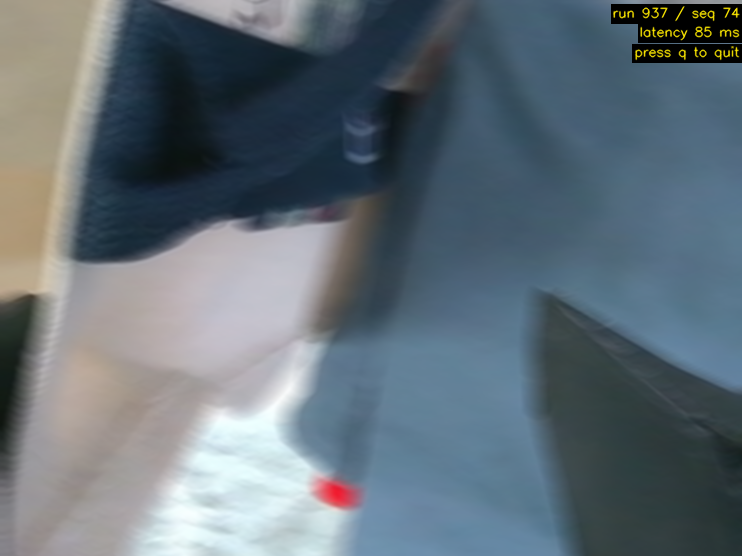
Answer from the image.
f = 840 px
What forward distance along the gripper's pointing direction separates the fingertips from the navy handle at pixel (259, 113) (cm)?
1.8 centimeters
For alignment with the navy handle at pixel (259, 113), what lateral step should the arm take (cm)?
left: 0.4 centimeters
